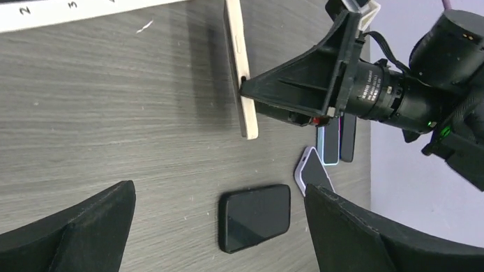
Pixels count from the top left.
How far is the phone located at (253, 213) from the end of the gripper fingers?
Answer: I'd put it at 26.9 centimeters.
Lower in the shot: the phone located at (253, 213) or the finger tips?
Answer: In the shot, the phone located at (253, 213) appears lower than the finger tips.
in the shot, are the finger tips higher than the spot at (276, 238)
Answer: Yes.
